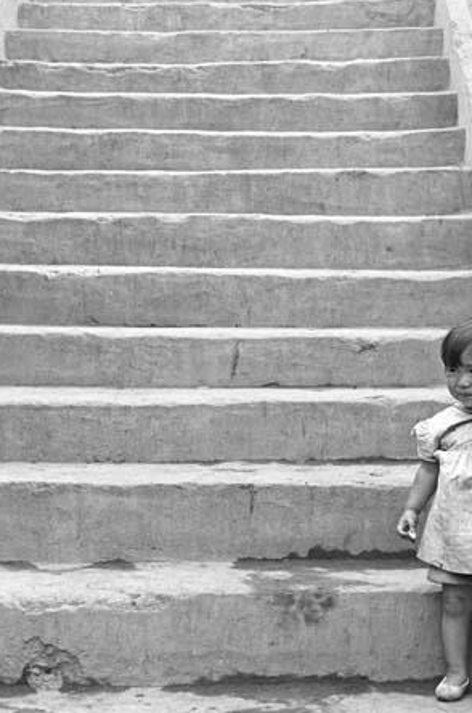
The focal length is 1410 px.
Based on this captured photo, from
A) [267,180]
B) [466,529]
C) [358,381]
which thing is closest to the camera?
[466,529]

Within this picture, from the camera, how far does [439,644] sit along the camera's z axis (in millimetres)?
3484

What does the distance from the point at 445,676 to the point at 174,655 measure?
0.67 meters

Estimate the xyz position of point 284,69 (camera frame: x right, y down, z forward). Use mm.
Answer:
(214, -1254, 6130)

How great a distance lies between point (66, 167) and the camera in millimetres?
5550

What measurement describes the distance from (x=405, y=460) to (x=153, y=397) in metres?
0.77

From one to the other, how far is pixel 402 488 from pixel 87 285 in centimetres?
141

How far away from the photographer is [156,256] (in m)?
4.94

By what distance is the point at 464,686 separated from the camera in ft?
11.1

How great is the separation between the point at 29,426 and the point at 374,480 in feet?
3.35

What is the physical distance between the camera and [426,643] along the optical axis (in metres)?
3.49

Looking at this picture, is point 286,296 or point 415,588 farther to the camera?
point 286,296

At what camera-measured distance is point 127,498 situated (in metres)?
3.82

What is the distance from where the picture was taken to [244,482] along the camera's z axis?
3.84 meters

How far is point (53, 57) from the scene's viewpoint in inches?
258

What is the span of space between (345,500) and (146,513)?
0.54 meters

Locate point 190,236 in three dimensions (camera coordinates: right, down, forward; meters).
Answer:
(-0.16, -0.42, 4.93)

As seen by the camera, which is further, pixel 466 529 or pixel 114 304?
pixel 114 304

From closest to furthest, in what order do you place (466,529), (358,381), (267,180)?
(466,529)
(358,381)
(267,180)

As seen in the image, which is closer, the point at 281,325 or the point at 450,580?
the point at 450,580

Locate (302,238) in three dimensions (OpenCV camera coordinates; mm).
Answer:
(234, -414, 4928)

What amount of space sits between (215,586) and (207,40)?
11.5 feet

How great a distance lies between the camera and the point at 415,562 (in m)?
3.76
